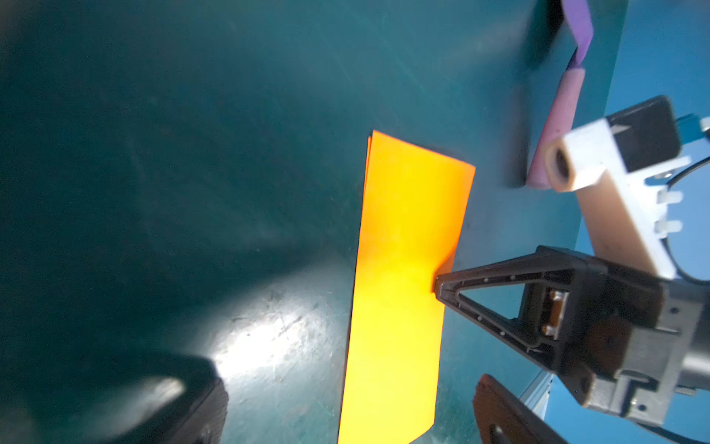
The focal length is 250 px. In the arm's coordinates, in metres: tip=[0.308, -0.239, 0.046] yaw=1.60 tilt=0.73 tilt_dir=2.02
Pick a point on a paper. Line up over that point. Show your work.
Paper: at (403, 269)
Where the gripper would land: (302, 339)
Error right in the picture ≈ 0.072 m
Error up in the picture ≈ 0.020 m
Picture right, in the arm's axes = (cos(yaw), sin(yaw)) = (cos(1.60), sin(1.60)) = (-0.029, 1.000)
Picture up, in the arm's axes = (-sin(yaw), cos(yaw)) = (-1.000, -0.029)
Move = error right × picture right + error up × picture up = 0.072 × (-0.029, 1.000) + 0.020 × (-1.000, -0.029) = (-0.022, 0.071) m
New position = tip + move = (0.308, -0.239) + (-0.022, 0.071) = (0.286, -0.168) m
Length of the move = √((-0.022)² + 0.071²) = 0.074 m
Already lined up (within 0.02 m)? 0.074 ≥ 0.02, so no
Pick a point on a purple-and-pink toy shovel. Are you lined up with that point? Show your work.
Purple-and-pink toy shovel: at (557, 127)
Where the gripper would land: (302, 339)
Error right in the picture ≈ 0.256 m
Error up in the picture ≈ 0.121 m
Picture right, in the arm's axes = (cos(yaw), sin(yaw)) = (cos(1.60), sin(1.60)) = (-0.029, 1.000)
Picture up, in the arm's axes = (-sin(yaw), cos(yaw)) = (-1.000, -0.029)
Move = error right × picture right + error up × picture up = 0.256 × (-0.029, 1.000) + 0.121 × (-1.000, -0.029) = (-0.128, 0.252) m
New position = tip + move = (0.308, -0.239) + (-0.128, 0.252) = (0.180, 0.013) m
Length of the move = √((-0.128)² + 0.252²) = 0.283 m
Lined up (within 0.02 m)? 0.283 ≥ 0.02, so no
